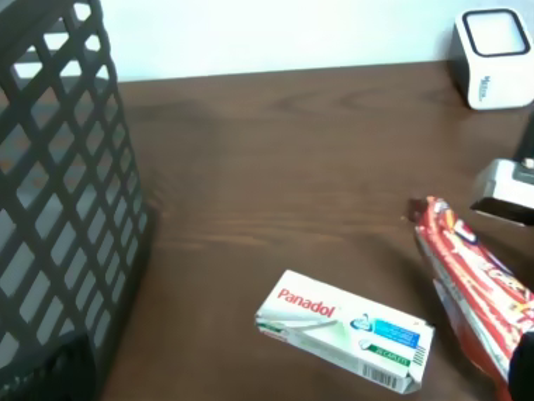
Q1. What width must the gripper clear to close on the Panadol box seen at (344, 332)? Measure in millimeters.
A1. About 54 mm.

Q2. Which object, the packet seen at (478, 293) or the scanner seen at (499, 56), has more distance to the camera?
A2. the scanner

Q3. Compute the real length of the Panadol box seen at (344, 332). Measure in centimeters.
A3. 12.9 cm, roughly.

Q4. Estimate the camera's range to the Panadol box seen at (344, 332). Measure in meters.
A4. The Panadol box seen at (344, 332) sits about 0.337 m away.

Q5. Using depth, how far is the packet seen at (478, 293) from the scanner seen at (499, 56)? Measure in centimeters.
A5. Around 38.8 cm, point to point.

